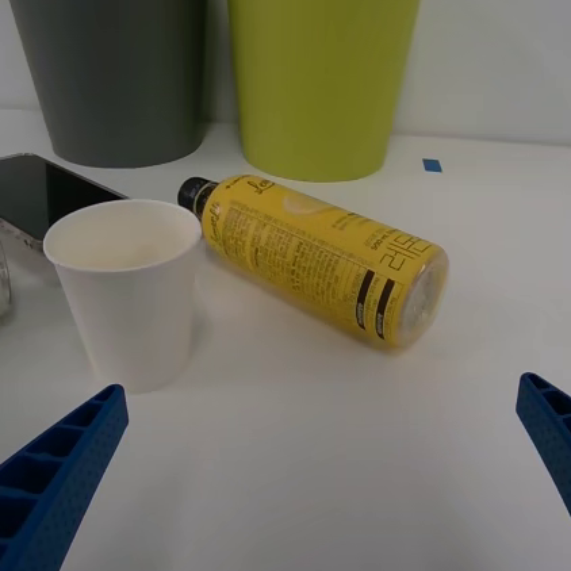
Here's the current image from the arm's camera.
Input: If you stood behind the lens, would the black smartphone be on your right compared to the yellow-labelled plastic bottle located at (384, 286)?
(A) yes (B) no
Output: (B)
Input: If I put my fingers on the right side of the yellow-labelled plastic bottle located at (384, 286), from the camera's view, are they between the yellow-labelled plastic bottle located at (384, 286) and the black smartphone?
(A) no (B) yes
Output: (A)
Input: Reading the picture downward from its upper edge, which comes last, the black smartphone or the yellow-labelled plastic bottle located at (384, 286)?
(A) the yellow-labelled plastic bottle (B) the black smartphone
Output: (A)
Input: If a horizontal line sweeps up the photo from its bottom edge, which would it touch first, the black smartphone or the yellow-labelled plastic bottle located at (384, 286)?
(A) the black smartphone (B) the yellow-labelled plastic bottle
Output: (B)
